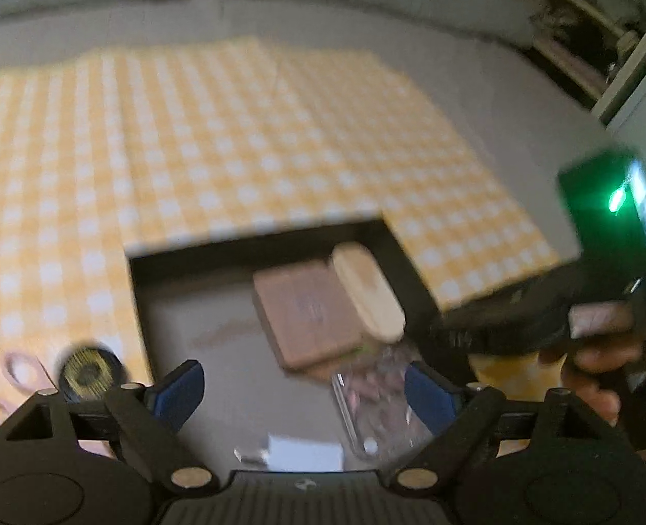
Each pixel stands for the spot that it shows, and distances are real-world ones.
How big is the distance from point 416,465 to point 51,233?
0.34 metres

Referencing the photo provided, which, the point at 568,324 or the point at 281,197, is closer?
the point at 568,324

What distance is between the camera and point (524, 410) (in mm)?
84

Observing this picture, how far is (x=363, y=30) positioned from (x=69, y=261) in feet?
2.62

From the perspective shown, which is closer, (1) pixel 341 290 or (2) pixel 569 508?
(2) pixel 569 508

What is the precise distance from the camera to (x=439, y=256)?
1.318 feet

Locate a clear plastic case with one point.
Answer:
[371,411]

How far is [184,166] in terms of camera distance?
370 mm

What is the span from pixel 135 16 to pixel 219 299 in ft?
2.12

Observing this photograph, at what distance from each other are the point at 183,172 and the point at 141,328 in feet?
0.57

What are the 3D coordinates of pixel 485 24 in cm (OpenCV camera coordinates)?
(55.7, -80.5, 102.4)

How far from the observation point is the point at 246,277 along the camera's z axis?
0.30 m

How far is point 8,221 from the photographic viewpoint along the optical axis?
268mm

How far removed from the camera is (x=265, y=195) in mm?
376

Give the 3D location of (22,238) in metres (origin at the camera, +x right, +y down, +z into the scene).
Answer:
(-0.268, -0.025, 0.264)

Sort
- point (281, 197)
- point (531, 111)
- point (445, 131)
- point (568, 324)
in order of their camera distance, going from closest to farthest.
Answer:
point (568, 324)
point (281, 197)
point (445, 131)
point (531, 111)

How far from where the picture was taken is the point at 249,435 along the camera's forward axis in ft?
0.79

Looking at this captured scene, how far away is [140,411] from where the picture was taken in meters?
0.08
